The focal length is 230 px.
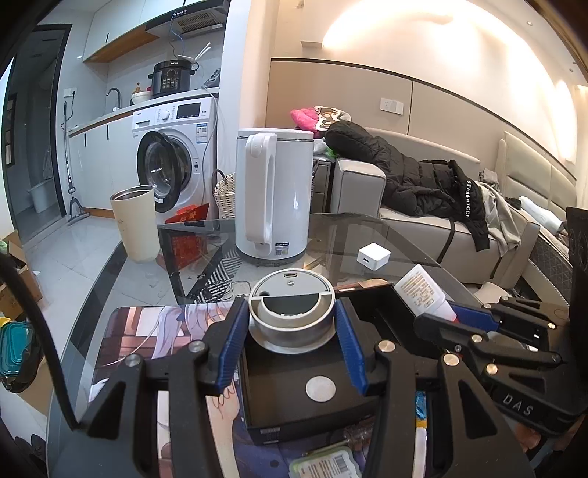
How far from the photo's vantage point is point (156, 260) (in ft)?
1.185

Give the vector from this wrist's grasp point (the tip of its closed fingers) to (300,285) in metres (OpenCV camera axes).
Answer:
(0.005, -0.010, 0.003)

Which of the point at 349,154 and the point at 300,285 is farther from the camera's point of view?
the point at 349,154

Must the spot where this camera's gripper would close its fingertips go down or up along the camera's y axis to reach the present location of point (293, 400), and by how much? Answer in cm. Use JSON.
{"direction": "down", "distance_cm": 11.4}

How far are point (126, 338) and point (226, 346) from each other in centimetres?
23.9

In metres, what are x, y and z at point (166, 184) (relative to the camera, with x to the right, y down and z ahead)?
(-0.740, -0.352, 1.139)

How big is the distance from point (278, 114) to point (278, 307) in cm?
160.8

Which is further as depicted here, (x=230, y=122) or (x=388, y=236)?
(x=230, y=122)

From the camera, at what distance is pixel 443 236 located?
88.4cm

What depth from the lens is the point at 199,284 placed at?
0.323 m

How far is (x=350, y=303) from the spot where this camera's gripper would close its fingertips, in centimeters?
3.6

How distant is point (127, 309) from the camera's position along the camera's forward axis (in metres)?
0.249

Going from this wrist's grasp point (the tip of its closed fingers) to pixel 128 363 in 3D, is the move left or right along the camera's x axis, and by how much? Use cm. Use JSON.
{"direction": "left", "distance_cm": 6.1}

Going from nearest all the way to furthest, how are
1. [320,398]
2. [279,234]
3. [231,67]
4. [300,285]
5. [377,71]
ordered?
1. [300,285]
2. [320,398]
3. [279,234]
4. [231,67]
5. [377,71]

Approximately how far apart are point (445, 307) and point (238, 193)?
0.326m

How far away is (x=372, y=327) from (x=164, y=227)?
52.1 cm

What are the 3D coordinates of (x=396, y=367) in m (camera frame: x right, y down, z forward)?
(0.036, 0.043, 0.064)

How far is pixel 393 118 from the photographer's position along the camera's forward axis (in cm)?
129.9

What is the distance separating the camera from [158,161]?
108.8 centimetres

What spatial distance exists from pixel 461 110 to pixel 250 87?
1.530m

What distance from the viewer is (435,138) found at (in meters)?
1.295

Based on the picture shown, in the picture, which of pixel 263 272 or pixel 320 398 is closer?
pixel 320 398

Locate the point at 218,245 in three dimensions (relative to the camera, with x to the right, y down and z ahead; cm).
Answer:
(-14.8, 0.1, 42.9)

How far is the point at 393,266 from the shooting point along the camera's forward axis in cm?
41.3

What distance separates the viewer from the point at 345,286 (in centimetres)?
34.8

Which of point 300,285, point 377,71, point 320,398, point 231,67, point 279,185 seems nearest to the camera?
point 300,285

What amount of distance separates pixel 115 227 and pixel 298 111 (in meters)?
1.596
